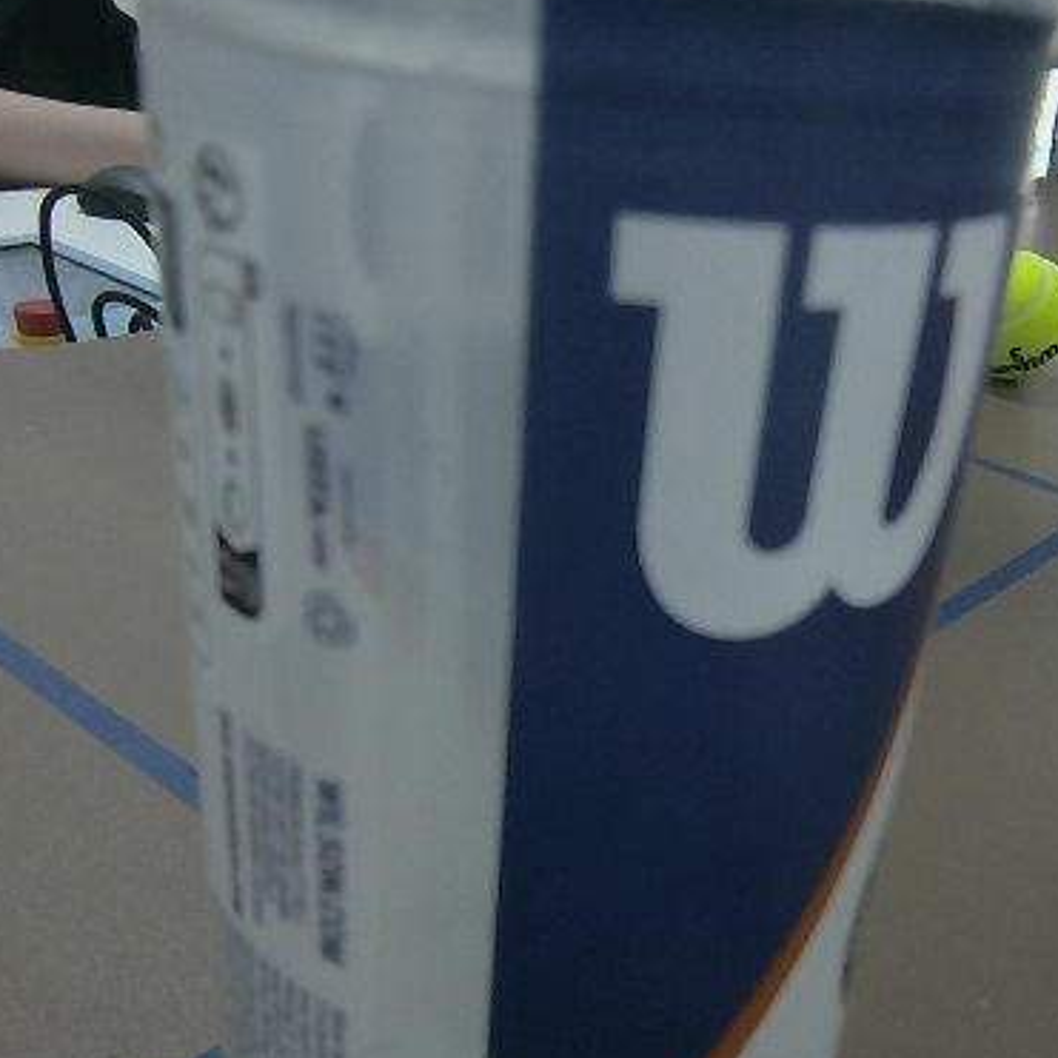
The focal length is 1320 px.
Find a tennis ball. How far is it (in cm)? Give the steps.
Pixel: (1036, 332)
Edges: (1025, 375), (1051, 261)
Size in the image = √((1051 − 1025)² + (375 − 261)²) = 117 px
Physical size ≈ 6.1 cm
Distance = focal length × physical size / size in the image = 1320 × 6.1 / 117 = 68.8 cm
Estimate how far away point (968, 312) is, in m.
0.103
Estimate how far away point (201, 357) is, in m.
0.099
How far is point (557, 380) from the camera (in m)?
0.089
